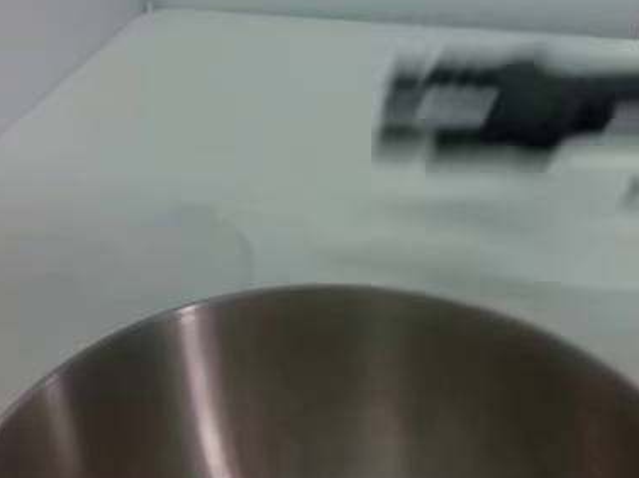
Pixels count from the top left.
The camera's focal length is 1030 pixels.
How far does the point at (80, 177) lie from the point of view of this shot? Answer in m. 0.628
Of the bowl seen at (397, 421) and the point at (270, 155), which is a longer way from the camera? point at (270, 155)
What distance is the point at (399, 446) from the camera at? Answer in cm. 38.6
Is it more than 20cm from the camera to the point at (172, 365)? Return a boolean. True
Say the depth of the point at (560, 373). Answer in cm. 35.4
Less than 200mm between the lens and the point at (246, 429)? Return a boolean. False
